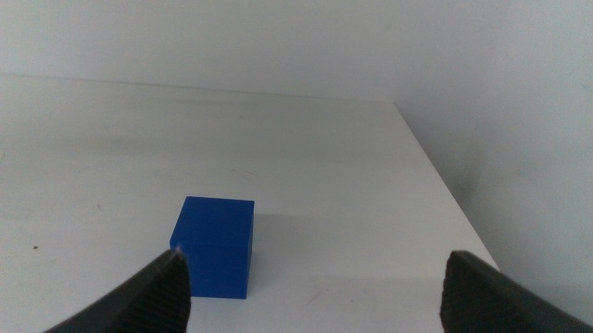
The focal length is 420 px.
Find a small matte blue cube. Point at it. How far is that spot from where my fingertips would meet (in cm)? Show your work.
Where the fingertips would meet: at (316, 281), depth: about 11.9 cm
Small matte blue cube: at (213, 245), depth: about 26.8 cm
Ahead = object depth - fingertip depth = 26.8 - 11.9 = 14.9 cm
Right of the fingertips: about -5.6 cm
Down from the fingertips: about 1.7 cm
Total distance = sqrt(ahead^2 + right^2 + down^2) = sqrt(14.9^2 + (-5.6)^2 + 1.7^2) = 16.0 cm
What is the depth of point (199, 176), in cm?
43.2
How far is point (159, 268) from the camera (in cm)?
10.0
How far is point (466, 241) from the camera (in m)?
0.376
